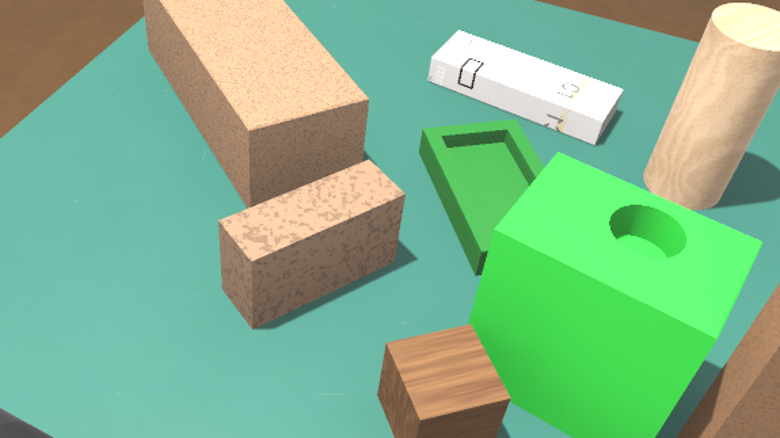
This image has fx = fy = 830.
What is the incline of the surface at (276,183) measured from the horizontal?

Roughly 90 degrees.

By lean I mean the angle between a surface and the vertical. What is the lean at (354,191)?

Roughly 90 degrees.

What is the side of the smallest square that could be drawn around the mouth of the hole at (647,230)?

Roughly 25 mm.

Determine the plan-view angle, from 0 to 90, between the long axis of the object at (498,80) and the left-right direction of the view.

Roughly 29 degrees.

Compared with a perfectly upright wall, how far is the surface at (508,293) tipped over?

Roughly 0 degrees.

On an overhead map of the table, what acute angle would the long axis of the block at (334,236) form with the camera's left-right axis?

Roughly 37 degrees.

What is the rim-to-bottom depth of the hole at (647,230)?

Roughly 14 mm.

